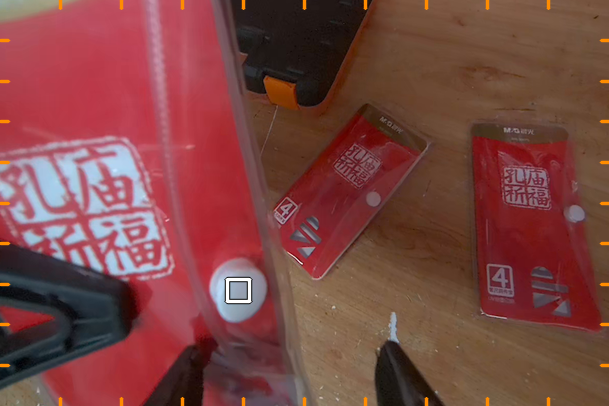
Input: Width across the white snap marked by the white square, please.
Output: Just about 1.4 centimeters.
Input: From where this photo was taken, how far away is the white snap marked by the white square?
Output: About 8.6 centimeters.
